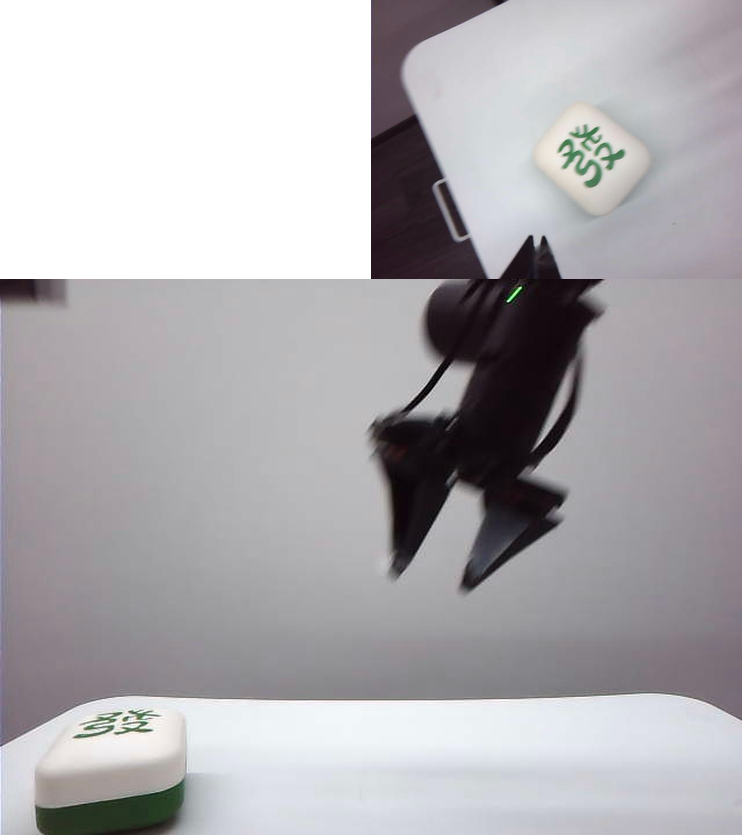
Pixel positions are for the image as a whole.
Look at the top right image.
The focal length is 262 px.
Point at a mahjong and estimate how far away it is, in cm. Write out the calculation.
Position in the image: (591, 157)
Endpoints: (555, 123), (630, 191)
Size in the image = √((630 - 555)² + (191 - 123)²) = 101 px
Real size ≈ 9.6 cm
Distance = focal length × real size / size in the image = 262 × 9.6 / 101 = 24.9 cm
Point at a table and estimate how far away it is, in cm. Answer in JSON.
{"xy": [516, 70], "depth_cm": 34.5}
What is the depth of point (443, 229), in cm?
102.8
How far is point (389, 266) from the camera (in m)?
1.043
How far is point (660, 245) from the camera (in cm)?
27.1
